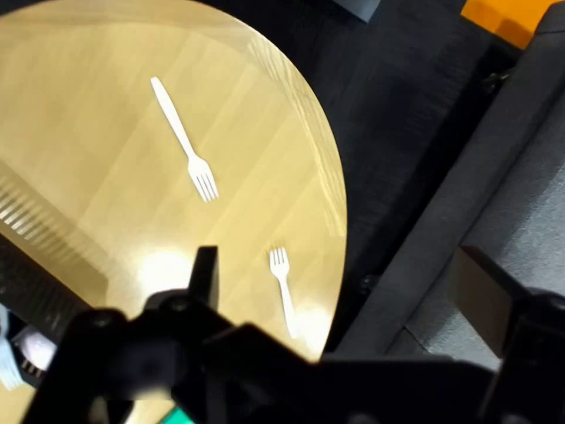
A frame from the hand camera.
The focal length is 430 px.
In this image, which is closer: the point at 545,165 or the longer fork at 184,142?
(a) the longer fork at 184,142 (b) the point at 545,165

a

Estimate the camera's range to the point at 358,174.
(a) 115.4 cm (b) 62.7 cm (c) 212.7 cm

a

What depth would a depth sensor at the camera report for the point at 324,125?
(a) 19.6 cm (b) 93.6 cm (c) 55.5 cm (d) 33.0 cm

c

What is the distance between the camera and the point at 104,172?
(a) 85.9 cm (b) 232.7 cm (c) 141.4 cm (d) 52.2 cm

d

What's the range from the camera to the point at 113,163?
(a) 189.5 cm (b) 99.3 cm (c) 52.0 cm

c

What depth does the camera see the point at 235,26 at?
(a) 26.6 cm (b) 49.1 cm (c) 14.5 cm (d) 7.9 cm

b

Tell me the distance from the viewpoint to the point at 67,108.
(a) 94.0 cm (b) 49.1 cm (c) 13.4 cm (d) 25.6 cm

b

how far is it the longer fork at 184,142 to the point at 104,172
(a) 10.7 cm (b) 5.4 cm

a

